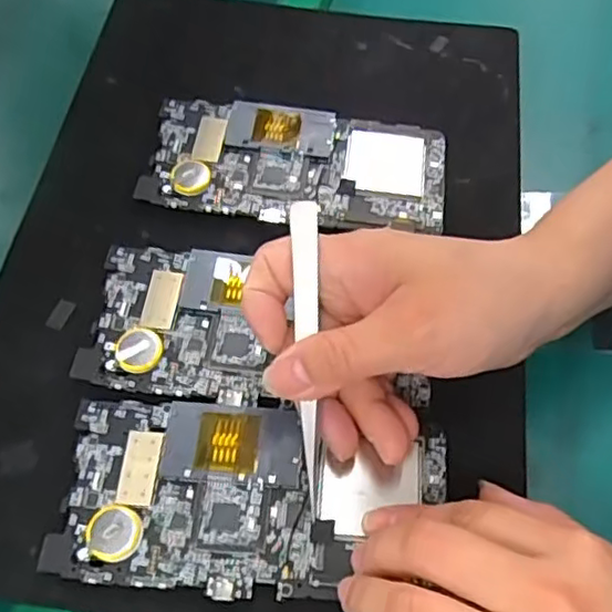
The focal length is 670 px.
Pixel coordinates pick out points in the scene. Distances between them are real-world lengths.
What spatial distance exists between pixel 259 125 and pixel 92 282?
0.12 metres

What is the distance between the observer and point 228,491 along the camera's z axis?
277 millimetres

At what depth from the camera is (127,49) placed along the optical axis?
0.38 meters

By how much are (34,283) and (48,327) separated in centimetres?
2.4

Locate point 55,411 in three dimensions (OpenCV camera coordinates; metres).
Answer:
(-0.107, 0.045, 0.293)

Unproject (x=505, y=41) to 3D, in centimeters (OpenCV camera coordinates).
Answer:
(12.3, -16.3, 40.3)

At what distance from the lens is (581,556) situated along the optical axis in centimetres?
20.6

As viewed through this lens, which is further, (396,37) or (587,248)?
(396,37)

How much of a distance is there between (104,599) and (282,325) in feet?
0.41

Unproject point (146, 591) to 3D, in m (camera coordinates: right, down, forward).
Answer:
(-0.061, 0.109, 0.260)

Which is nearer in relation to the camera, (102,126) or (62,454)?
(62,454)

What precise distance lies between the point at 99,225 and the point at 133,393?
3.78 inches

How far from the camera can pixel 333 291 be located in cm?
25.6

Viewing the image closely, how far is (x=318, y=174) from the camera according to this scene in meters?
0.35

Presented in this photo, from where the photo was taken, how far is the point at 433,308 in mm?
236

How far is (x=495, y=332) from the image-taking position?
237 millimetres

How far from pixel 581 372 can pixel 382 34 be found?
0.23 m

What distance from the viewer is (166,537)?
0.27 meters

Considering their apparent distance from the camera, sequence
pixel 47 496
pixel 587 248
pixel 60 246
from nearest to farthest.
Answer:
pixel 587 248
pixel 47 496
pixel 60 246

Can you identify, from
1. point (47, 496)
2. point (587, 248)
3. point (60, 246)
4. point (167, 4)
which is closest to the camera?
point (587, 248)

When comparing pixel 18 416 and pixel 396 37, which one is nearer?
pixel 18 416

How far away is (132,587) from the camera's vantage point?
26.0 centimetres

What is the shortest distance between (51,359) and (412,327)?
0.17 meters
